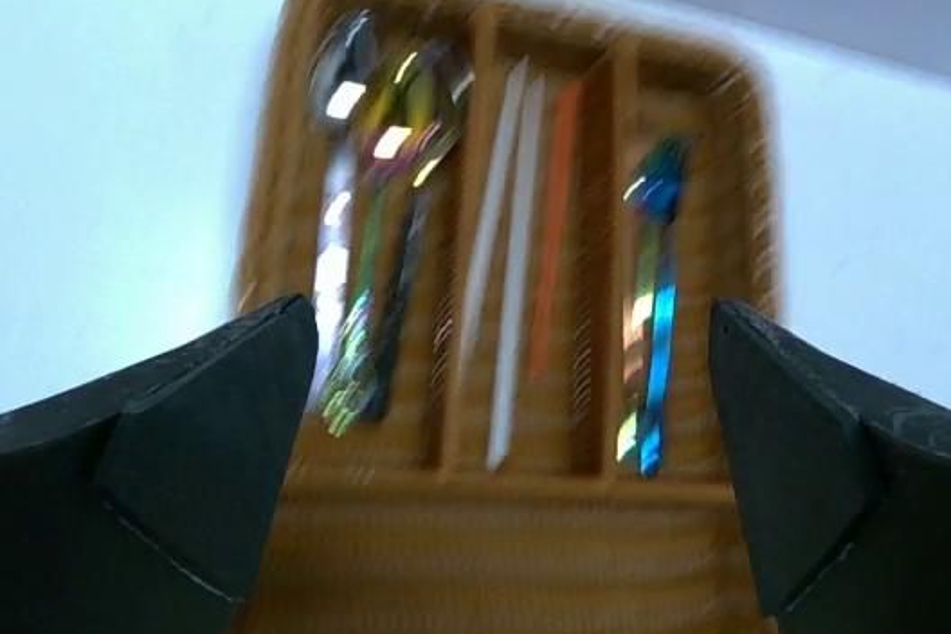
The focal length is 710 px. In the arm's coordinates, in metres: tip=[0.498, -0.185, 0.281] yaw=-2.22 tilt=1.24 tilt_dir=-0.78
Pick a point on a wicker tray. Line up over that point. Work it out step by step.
Wicker tray: pixel (406, 550)
Spot straight below the gripper: (361, 407)
Offset right in the image ≈ 0.028 m
Offset up in the image ≈ -0.069 m
Image right, in the arm's axes = (cos(yaw), sin(yaw)) = (cos(-2.22), sin(-2.22)) = (-0.605, -0.797)
Image up, in the arm's axes = (-sin(yaw), cos(yaw)) = (0.797, -0.605)
Move = offset right × image right + offset up × image up = 0.028 × (-0.605, -0.797) + (-0.069) × (0.797, -0.605) = (-0.072, 0.019) m
Goal = tip + move = (0.498, -0.185) + (-0.072, 0.019) = (0.426, -0.166) m
Length of the move = √((-0.072)² + 0.019²) = 0.074 m
Lined up already (within 0.02 m)? 0.074 ≥ 0.02, so no
